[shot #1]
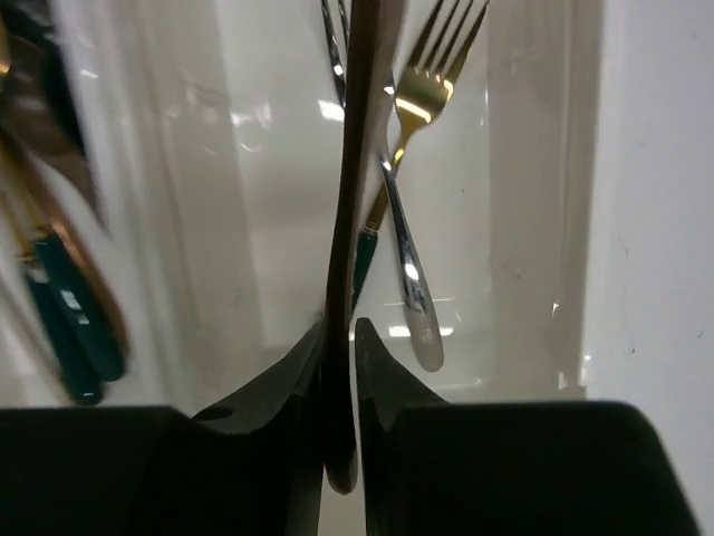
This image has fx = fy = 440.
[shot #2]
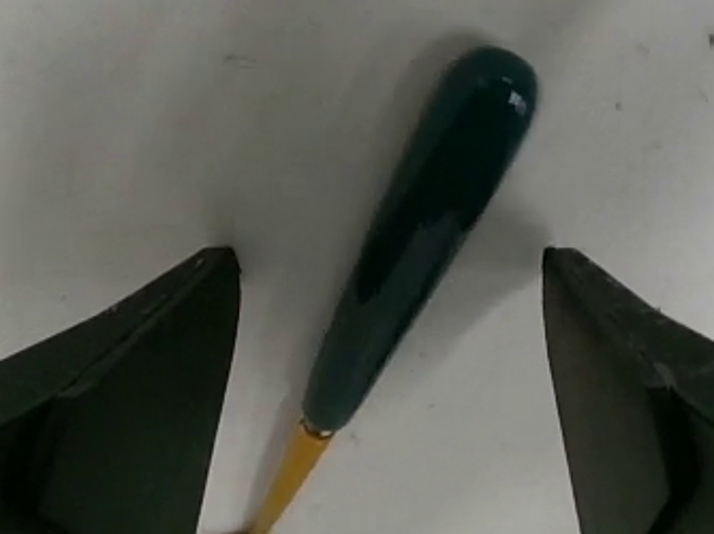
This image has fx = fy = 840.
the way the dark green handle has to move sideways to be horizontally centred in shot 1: right.
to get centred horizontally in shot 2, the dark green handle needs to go left.
